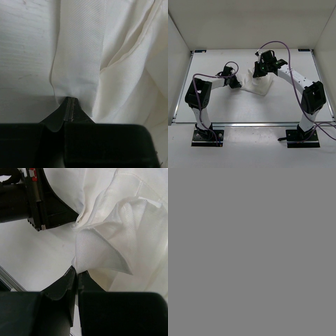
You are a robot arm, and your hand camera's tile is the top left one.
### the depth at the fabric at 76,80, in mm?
about 131 mm

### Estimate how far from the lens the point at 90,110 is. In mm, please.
about 164 mm

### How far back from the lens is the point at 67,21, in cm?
about 10.7 cm

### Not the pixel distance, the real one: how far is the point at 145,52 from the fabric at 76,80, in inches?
about 3.8 in

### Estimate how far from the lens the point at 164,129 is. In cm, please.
about 22.8 cm

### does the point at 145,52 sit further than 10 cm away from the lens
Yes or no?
yes

